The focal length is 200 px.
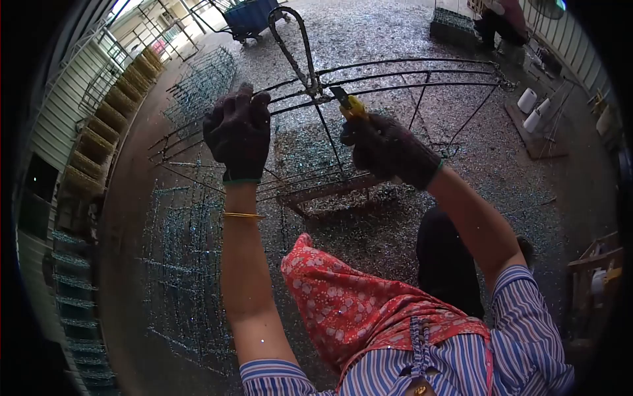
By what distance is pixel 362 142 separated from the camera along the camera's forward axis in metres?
0.24

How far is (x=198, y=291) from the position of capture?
65.3 cm

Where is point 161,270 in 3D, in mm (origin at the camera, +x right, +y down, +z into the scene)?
(-805, 358, 725)

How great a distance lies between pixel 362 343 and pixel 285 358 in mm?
223

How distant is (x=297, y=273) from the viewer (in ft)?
1.33

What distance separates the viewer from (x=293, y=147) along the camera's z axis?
729 mm

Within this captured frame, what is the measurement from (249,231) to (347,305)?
27.0 centimetres

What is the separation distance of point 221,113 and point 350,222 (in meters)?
0.68

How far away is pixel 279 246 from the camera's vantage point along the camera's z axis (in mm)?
885

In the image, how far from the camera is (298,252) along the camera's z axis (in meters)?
0.44

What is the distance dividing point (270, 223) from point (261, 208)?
0.325 feet

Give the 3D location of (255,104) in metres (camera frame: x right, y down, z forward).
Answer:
(-0.096, -0.134, 0.256)

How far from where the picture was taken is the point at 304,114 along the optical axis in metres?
1.11

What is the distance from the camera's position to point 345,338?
1.153 ft

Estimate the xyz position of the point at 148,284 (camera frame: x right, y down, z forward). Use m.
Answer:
(-0.897, 0.442, 0.683)

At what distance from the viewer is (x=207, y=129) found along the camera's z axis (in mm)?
271
